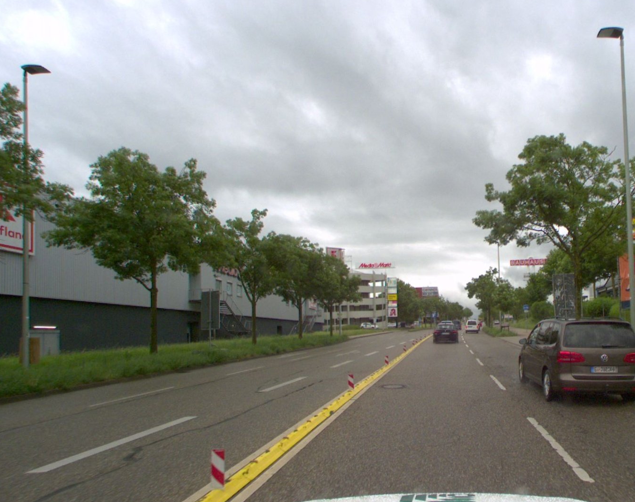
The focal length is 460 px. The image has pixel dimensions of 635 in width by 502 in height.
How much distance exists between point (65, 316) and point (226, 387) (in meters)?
26.4

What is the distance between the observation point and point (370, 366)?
1644cm

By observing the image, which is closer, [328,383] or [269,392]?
[269,392]

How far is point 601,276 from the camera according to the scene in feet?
164

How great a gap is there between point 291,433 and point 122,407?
5.84 m

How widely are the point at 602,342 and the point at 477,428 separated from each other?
3.38 m

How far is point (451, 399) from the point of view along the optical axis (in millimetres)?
8375

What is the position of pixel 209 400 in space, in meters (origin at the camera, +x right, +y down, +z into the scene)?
(-2.25, 3.25, 10.55)

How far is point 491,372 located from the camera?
1257 centimetres

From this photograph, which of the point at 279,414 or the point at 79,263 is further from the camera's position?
the point at 79,263

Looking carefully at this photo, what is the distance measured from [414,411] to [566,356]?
2.76 meters

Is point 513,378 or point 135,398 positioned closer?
point 513,378

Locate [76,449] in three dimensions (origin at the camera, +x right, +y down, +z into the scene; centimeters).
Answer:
(-312, 267, 684)

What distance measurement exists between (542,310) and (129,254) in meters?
62.1

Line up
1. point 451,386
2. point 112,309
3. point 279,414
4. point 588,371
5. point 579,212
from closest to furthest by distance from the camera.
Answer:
point 588,371 < point 279,414 < point 451,386 < point 579,212 < point 112,309

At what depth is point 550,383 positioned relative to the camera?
291 inches

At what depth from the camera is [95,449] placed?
6.74 m

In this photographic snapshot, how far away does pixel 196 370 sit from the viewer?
20.0 meters

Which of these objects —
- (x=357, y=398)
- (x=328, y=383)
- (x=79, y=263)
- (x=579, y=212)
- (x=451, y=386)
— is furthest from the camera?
(x=79, y=263)

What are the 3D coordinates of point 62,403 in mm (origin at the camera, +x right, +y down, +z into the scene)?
(-5832, 3675, 12352)

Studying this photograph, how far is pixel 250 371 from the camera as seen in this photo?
1752 centimetres

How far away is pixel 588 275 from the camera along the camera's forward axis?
5106 cm

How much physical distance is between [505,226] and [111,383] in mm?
15238
